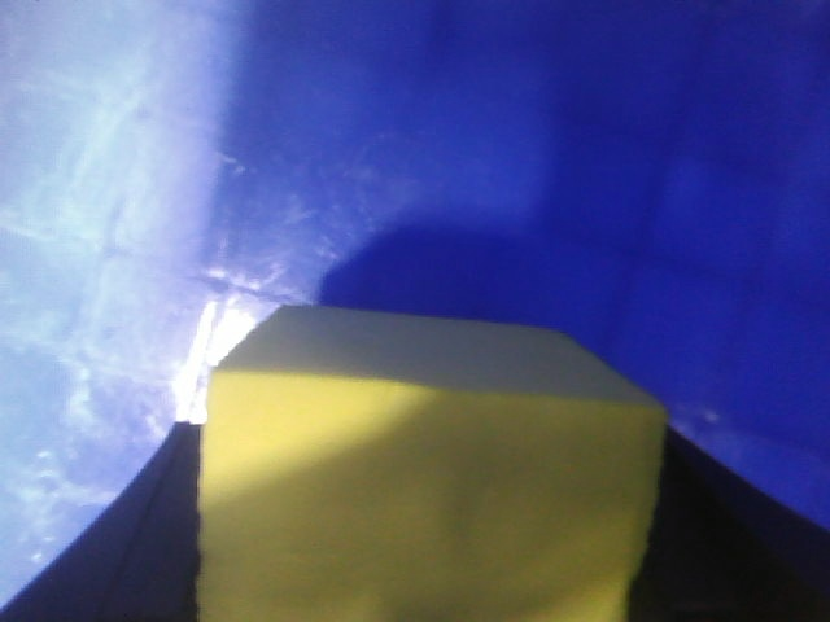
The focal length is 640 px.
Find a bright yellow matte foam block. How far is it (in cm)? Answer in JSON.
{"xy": [428, 480], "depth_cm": 7.8}
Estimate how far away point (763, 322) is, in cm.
14.9
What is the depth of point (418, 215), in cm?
14.6
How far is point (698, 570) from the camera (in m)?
0.079
